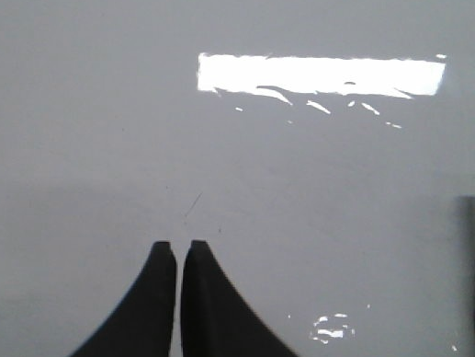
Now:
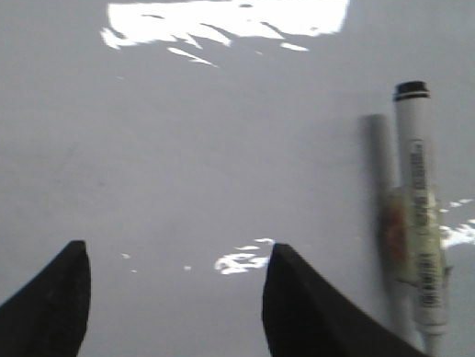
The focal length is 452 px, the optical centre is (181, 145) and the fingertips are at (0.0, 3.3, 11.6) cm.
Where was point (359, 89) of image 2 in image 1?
[456, 167]
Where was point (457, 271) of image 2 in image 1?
out of view
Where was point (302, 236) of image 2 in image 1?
[399, 306]
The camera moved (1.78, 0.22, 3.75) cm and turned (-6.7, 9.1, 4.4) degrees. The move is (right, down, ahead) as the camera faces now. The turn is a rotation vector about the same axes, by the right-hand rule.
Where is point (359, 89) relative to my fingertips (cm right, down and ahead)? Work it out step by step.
In image 1: (456, 167)
Lens distortion: small
Without the rotation = (456, 167) rotated by (6.7, -9.1, -4.4) degrees = (365, 97)
Parallax in y = 97 - 89 = 8 px, too small to triangulate
Depth ~ 23.7 cm
Right of the camera = (x - centre x) * depth / focal length = (359 - 181) * 23.7 / 452 = 9.3 cm
Down from the camera = (y - centre y) * depth / focal length = (89 - 145) * 23.7 / 452 = -2.9 cm
From the fingertips = (right, down, depth) - fingertips = (9.3, -2.9, 23.7) - (0.0, 3.3, 11.6) = (9.3, -6.2, 12.1) cm
Between the fingers? no
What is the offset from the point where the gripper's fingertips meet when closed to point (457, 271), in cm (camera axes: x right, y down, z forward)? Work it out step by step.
In image 1: out of view, so can't triangulate
Depth ~ 23.5 cm
Right of the camera ~ 14.2 cm
Down from the camera ~ 6.5 cm
From the fingertips = (right, down, depth) - fingertips = (14.2, 6.5, 23.5) - (0.0, 3.3, 11.6) = (14.2, 3.2, 11.9) cm
Between the fingers? no
